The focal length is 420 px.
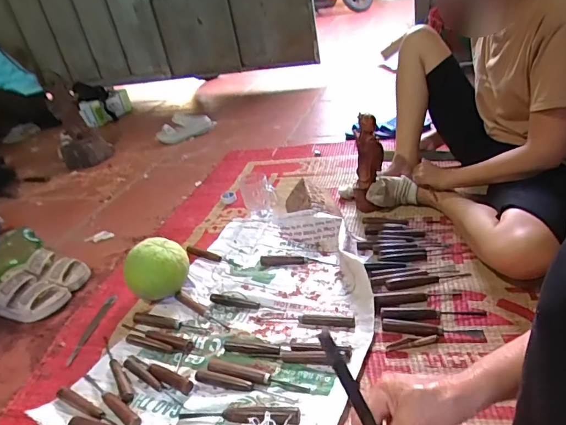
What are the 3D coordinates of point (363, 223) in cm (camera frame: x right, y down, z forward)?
(20.1, 2.7, 102.7)

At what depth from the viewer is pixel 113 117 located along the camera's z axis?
2163 mm

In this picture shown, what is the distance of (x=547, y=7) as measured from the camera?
2.389 feet

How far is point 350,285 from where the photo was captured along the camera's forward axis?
858mm

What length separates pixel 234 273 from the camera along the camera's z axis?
958 mm

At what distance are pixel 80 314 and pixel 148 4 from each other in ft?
5.619

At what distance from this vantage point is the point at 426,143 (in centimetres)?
122.3

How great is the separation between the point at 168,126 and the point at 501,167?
132.7cm

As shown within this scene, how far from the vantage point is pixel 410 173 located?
107.8 centimetres

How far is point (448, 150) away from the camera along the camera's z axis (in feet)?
3.986

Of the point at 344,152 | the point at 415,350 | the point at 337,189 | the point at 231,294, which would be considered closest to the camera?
the point at 415,350

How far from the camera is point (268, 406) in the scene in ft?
2.175

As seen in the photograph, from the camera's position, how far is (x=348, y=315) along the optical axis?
797mm

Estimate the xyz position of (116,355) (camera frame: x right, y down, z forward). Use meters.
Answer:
(-0.310, 0.267, 0.808)

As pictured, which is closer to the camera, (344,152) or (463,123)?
(463,123)

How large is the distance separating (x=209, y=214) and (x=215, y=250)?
0.197 meters

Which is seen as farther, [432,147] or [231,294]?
[432,147]

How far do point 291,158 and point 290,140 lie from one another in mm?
198

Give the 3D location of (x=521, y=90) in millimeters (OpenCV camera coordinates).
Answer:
(527, -270, 894)

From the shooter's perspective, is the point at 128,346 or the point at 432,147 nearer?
the point at 128,346

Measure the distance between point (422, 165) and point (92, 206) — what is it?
1.016 m

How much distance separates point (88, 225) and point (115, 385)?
0.657m

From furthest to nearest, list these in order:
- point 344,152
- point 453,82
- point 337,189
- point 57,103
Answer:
point 57,103 > point 344,152 > point 337,189 > point 453,82
